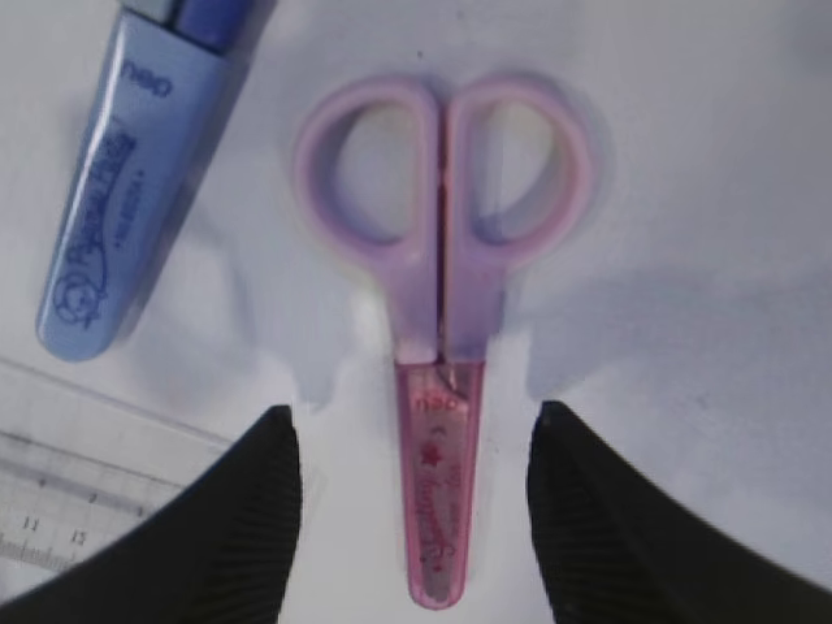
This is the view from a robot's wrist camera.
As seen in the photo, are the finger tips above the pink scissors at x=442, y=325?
No.
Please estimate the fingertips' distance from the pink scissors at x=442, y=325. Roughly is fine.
0.02 m.
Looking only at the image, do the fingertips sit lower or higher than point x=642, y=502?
Higher.
